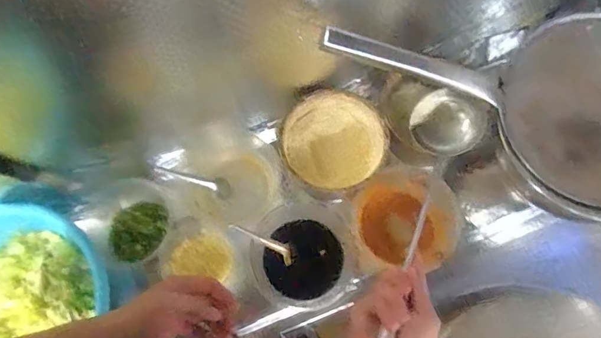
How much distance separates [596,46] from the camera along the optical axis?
0.723 metres

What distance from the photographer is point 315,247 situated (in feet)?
2.577

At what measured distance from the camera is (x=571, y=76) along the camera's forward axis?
0.740 m

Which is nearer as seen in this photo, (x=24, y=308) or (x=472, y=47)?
(x=24, y=308)

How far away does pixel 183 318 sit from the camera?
0.540 metres

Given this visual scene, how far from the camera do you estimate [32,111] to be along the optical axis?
609 mm

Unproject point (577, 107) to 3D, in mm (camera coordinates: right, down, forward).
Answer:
(432, -96, 740)

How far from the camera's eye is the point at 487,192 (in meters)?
0.850

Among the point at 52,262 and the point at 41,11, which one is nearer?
the point at 41,11

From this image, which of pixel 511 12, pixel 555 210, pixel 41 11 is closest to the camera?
pixel 41 11

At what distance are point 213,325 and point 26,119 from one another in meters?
0.363

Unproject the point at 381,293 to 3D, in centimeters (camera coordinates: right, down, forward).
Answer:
(8.5, 13.1, 49.4)

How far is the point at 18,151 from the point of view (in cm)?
65.1

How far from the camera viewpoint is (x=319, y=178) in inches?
31.69

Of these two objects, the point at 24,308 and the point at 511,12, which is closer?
the point at 24,308

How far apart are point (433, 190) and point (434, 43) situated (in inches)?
9.95

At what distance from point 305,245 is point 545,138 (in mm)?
421

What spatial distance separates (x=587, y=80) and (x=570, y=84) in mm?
23

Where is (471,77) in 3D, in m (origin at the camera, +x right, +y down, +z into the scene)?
(0.255, -0.137, 0.710)

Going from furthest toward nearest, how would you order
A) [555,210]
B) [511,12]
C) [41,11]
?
[511,12] → [555,210] → [41,11]

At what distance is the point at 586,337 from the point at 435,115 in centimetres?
44.5

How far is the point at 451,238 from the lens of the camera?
0.766 meters

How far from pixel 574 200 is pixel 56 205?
32.57 inches
